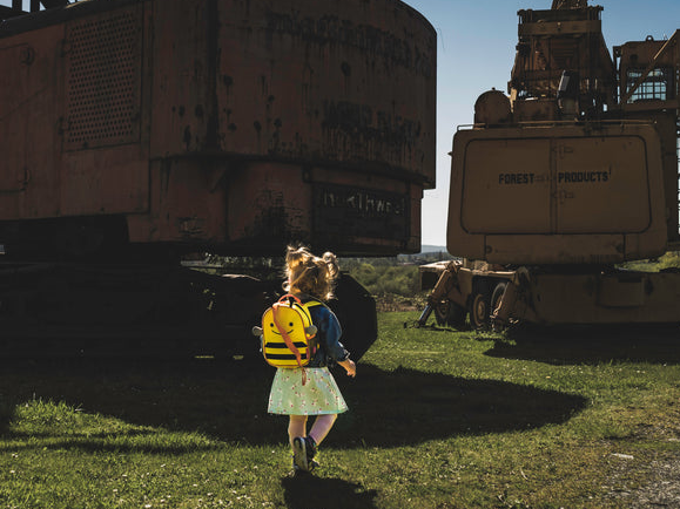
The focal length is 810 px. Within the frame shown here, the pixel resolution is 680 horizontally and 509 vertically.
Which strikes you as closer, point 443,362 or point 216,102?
point 216,102

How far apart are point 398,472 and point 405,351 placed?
8.16 metres

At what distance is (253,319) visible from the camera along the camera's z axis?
912 cm

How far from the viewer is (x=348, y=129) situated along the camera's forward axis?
8453 mm

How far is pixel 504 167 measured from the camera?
13.2m

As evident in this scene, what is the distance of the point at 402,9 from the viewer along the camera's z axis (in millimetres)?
9047

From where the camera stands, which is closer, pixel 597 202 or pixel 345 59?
pixel 345 59

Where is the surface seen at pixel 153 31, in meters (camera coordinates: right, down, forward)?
(-1.90, -2.27, 8.16)

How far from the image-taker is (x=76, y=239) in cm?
912

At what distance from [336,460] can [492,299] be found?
9.96m

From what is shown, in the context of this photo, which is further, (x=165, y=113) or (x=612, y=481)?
(x=165, y=113)

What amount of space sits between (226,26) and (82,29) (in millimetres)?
1917

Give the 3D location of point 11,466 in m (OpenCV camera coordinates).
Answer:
(-2.03, 1.31, 4.89)

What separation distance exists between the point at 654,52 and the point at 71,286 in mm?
12060

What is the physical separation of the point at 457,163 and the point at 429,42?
3929 millimetres

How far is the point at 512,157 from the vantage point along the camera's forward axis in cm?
1321

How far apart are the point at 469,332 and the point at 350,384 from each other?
29.5 ft

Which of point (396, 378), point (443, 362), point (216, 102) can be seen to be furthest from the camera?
point (443, 362)

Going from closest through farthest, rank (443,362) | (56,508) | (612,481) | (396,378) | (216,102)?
(56,508) → (612,481) → (216,102) → (396,378) → (443,362)

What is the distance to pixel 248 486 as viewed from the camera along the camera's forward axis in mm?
4622

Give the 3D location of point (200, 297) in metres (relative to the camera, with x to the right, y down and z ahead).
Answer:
(-1.63, 0.50, 9.33)

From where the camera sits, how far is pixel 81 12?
8.78 metres

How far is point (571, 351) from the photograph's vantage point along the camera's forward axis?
1272 cm
